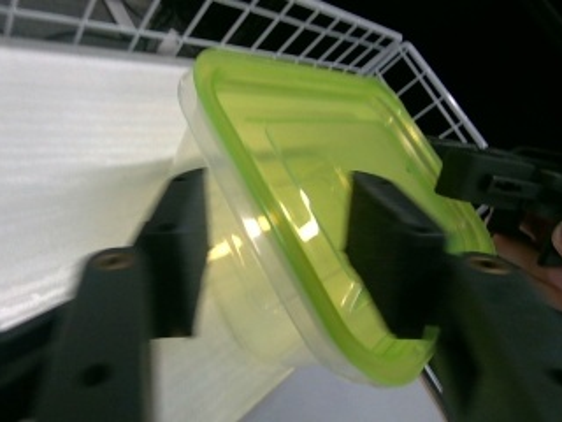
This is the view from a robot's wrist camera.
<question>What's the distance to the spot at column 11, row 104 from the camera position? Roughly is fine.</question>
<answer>13 in</answer>
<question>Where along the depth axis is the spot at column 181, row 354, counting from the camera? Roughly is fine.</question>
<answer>13 in</answer>
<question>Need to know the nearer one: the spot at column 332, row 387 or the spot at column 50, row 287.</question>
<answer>the spot at column 50, row 287</answer>
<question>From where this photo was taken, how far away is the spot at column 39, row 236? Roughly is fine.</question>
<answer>11 in</answer>
